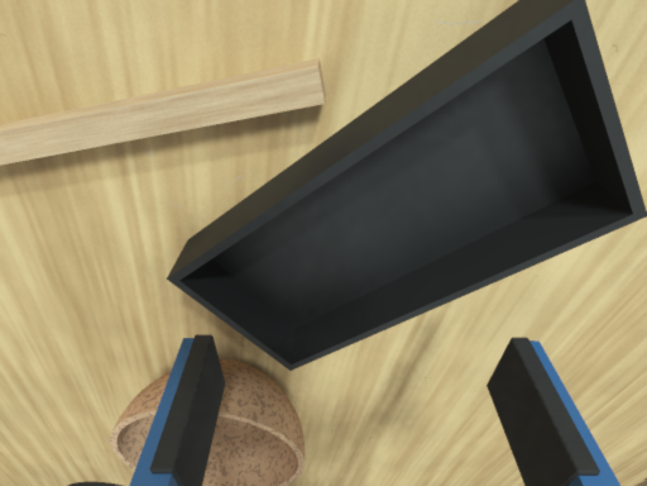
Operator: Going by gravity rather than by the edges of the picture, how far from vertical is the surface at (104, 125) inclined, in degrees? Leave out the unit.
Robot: 90
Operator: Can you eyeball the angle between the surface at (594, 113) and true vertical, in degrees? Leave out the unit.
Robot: 0
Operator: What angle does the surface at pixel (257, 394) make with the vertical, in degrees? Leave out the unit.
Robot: 17
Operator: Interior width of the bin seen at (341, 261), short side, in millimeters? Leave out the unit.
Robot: 60
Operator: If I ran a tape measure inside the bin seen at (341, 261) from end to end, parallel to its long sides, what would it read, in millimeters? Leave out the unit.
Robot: 128
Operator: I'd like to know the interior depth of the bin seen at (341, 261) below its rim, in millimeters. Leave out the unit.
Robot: 19
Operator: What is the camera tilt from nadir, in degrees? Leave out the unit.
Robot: 38
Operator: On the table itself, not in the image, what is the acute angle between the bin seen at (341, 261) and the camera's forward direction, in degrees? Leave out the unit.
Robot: 50
